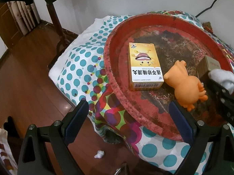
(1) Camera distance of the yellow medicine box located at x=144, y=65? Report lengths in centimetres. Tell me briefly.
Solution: Close to 16.8 cm.
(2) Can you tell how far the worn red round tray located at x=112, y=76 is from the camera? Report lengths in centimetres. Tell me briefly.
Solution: Its depth is about 14.5 cm.
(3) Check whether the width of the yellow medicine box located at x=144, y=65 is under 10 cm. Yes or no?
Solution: Yes
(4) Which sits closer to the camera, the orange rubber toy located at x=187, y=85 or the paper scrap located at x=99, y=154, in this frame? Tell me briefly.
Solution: the orange rubber toy
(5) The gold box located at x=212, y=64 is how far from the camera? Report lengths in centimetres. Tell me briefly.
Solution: Roughly 16.9 cm.
